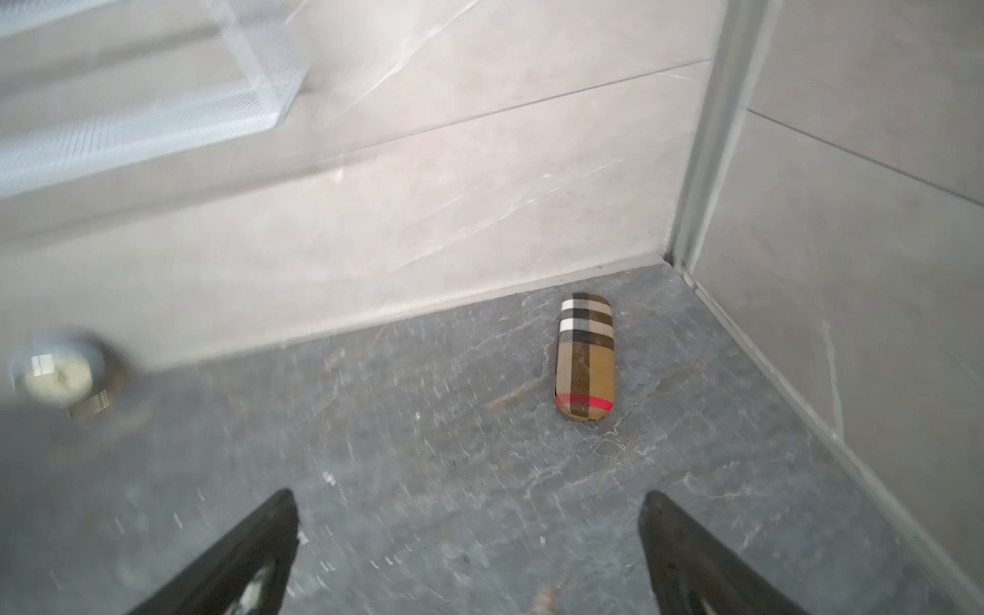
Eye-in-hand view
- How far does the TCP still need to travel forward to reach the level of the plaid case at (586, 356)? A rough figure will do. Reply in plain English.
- Looking down the gripper's axis, the fingertips are behind the plaid case at (586, 356) by 24 cm.
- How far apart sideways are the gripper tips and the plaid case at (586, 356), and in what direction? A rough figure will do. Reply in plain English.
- Taken left-right from the claw, the plaid case at (586, 356) is located 12 cm to the right.
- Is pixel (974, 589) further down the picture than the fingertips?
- Yes.
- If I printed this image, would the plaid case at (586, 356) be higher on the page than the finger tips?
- Yes.
